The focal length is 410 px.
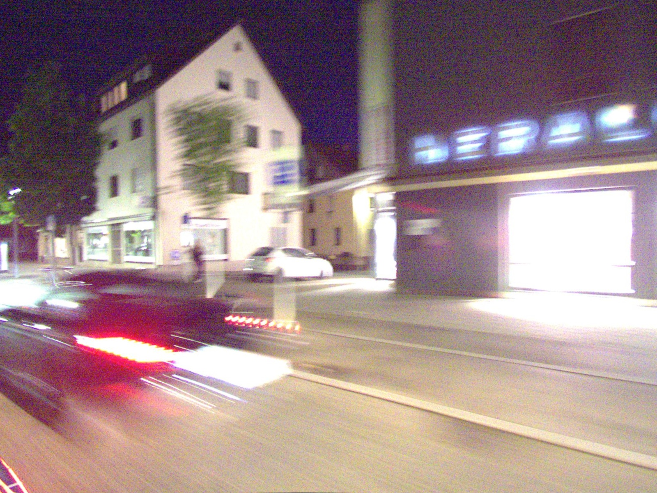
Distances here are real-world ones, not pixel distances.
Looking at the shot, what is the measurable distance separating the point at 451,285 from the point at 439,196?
2310 mm

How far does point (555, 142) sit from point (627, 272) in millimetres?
3099

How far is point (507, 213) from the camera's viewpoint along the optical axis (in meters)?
10.2

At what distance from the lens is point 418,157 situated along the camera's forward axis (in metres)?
11.3

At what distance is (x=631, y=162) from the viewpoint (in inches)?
328

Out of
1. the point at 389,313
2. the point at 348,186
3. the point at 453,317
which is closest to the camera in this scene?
the point at 453,317

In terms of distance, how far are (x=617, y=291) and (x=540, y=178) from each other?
2979 mm

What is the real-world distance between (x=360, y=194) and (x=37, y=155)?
13366mm

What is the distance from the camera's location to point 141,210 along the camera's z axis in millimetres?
22030

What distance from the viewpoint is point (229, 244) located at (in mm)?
23888

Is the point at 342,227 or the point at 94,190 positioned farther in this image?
the point at 342,227

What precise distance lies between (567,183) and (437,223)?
9.83ft

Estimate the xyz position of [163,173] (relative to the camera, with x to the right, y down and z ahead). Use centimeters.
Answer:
(-859, -365, 2082)

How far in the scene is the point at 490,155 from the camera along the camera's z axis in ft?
34.1

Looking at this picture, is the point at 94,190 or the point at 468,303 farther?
the point at 94,190

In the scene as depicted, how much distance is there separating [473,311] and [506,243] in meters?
2.56

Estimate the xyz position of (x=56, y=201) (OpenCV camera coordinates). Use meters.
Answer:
(-11.86, -1.93, 17.25)

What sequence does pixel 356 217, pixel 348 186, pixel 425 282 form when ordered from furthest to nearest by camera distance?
pixel 356 217 > pixel 348 186 > pixel 425 282

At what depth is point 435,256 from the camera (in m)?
11.1

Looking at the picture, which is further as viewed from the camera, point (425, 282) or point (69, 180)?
point (69, 180)

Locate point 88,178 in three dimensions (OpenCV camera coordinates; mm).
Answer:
(-10436, -2884, 17224)

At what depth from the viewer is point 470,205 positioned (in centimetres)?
1066

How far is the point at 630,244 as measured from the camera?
9838 mm
